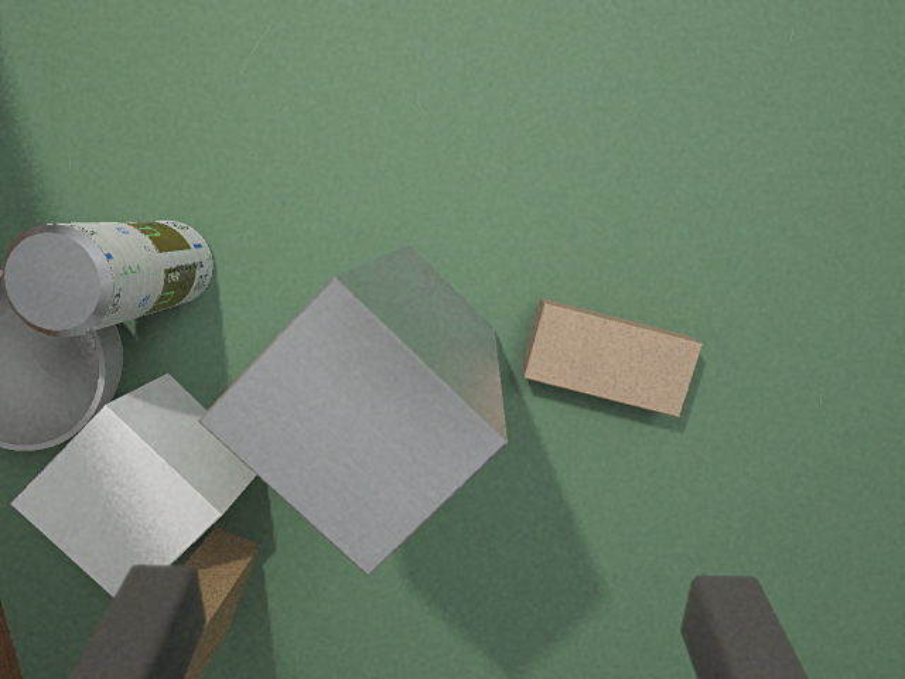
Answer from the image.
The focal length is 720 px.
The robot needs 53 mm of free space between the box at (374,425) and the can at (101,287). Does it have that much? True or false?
true

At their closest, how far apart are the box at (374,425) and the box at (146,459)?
approximately 108 mm

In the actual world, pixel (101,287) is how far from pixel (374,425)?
approximately 176 mm

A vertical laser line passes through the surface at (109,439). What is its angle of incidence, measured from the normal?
approximately 0 degrees

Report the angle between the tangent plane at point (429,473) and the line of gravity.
approximately 90 degrees

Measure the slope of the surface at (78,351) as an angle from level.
approximately 0 degrees

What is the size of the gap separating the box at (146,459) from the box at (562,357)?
approximately 185 mm

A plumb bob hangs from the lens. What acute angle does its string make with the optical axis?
approximately 10 degrees

